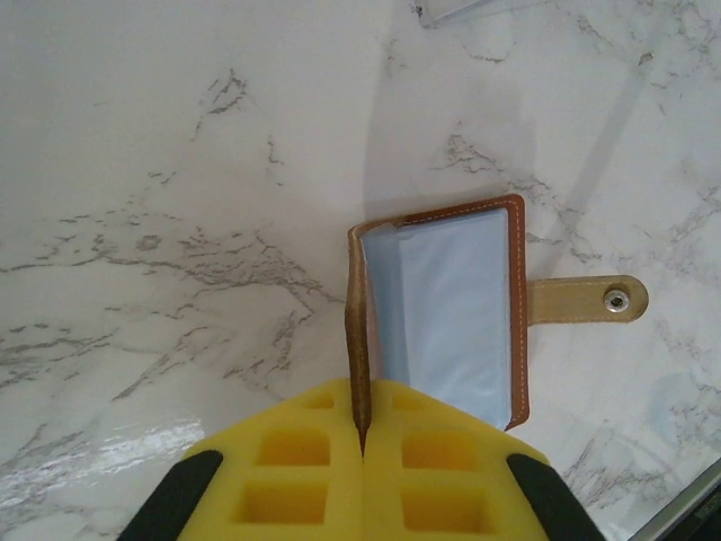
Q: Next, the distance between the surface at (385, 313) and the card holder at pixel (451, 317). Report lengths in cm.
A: 3.0 centimeters.
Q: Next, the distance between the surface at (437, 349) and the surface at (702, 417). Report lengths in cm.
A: 32.0 centimeters.
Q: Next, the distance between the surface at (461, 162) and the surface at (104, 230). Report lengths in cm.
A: 12.2 centimeters.
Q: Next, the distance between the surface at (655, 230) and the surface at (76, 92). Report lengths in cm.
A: 29.2 centimeters.
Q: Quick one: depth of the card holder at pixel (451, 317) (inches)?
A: 6.6 inches.
